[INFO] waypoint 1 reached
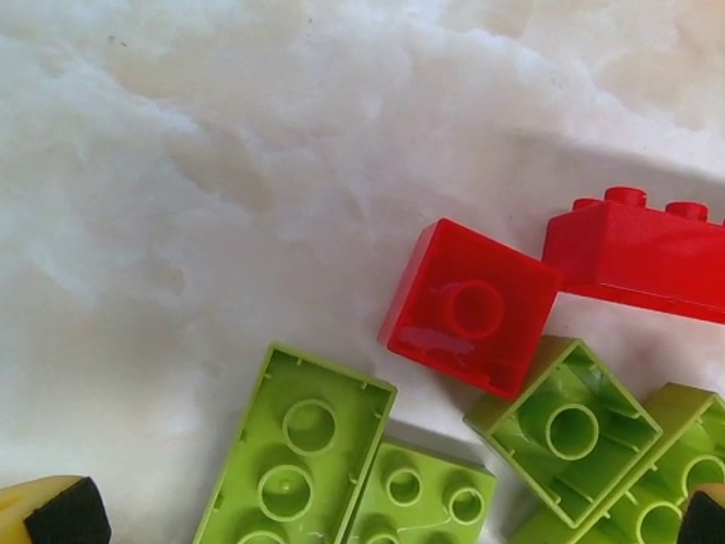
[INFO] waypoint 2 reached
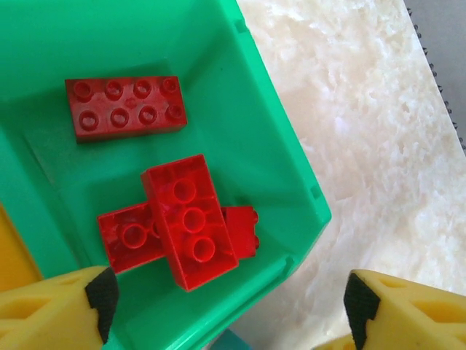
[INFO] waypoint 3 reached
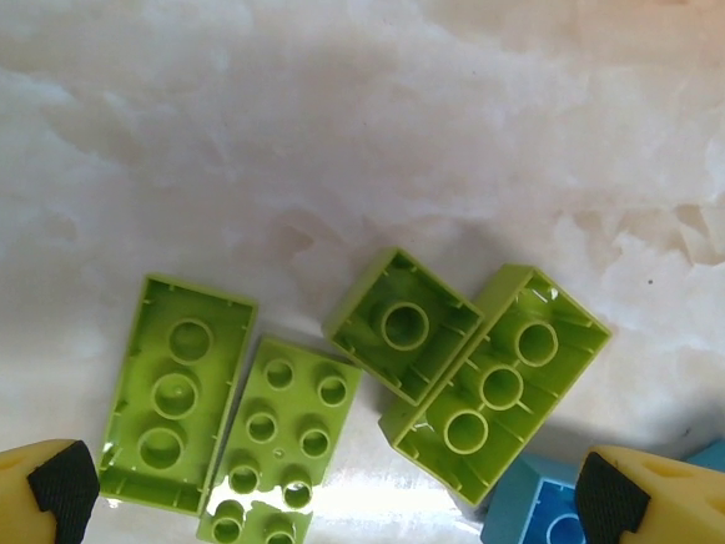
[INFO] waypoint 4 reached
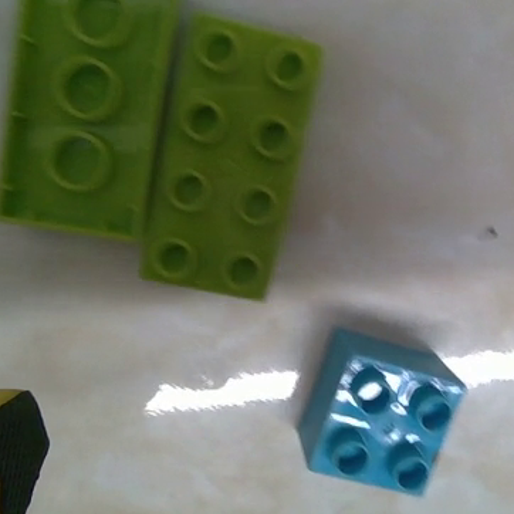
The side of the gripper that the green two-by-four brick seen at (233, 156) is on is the left.
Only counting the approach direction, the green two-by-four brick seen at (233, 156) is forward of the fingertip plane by 0.054 m.
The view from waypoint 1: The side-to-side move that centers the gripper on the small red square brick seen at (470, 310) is 0.018 m right.
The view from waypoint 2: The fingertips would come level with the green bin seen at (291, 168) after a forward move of 0.064 m.
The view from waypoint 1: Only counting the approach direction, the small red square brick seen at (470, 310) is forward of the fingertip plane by 0.050 m.
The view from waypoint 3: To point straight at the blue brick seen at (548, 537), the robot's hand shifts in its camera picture down.
